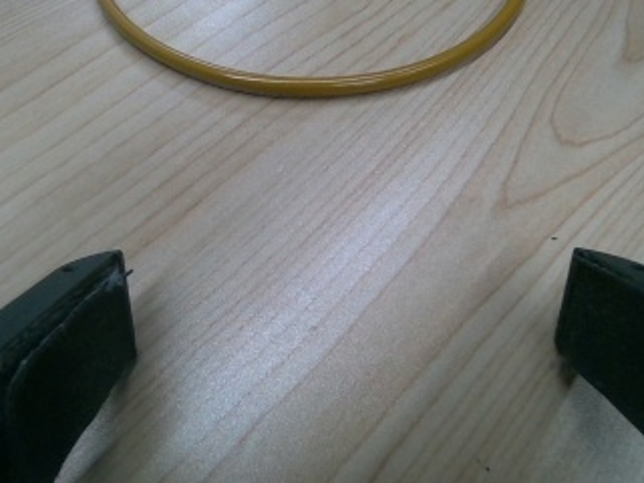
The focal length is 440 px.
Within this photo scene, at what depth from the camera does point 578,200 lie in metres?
0.11

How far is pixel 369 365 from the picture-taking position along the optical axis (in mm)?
94

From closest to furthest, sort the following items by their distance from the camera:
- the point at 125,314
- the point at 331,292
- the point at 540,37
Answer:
the point at 125,314, the point at 331,292, the point at 540,37

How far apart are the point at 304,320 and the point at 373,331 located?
15 millimetres

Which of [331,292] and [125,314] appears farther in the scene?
[331,292]

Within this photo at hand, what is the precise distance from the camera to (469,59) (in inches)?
5.35

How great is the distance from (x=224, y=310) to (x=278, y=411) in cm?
2.5

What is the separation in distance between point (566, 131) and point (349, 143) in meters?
0.06

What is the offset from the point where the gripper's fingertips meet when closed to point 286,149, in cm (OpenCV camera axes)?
(-1.3, -3.2, 0.5)

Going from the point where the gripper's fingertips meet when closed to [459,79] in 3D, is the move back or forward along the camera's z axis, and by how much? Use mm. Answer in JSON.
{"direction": "forward", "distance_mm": 18}

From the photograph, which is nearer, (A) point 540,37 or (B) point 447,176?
(B) point 447,176

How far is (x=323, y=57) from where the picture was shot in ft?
0.44

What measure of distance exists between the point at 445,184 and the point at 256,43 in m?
0.07

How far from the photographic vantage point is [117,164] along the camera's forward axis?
11.5cm

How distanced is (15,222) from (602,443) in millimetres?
141

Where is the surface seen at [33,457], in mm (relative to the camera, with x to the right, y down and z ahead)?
(-39, 29, 57)

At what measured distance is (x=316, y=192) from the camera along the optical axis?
0.11 metres

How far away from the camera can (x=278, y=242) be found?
106 mm

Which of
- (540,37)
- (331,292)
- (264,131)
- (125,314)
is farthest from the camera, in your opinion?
(540,37)

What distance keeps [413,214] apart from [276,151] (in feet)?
0.13

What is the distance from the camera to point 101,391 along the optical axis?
0.07m

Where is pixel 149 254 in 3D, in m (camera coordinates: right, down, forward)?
(-0.042, 0.003, 0.103)

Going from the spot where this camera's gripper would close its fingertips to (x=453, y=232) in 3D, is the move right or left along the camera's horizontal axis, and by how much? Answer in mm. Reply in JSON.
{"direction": "right", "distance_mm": 29}

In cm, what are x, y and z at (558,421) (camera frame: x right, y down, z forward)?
(4.8, 3.6, 9.0)

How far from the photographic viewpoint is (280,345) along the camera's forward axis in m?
0.10

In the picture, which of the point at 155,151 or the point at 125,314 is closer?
the point at 125,314

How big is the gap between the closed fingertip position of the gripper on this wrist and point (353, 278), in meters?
0.01
